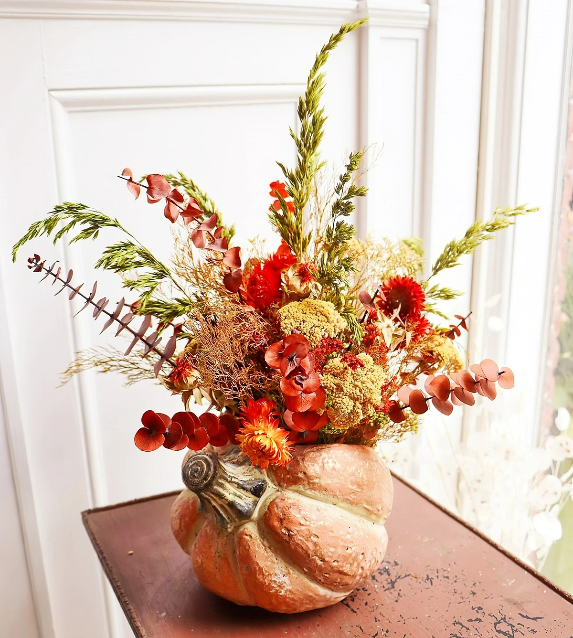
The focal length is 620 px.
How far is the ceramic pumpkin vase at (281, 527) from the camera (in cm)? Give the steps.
Edge pixels: (170, 511), (391, 511)
Real span ≈ 26.1 cm
Span in pixels = 391 − 170 = 221 px
Distance = focal length × real span ÷ span in pixels = 620 × 26.1 ÷ 221 = 73.2 cm
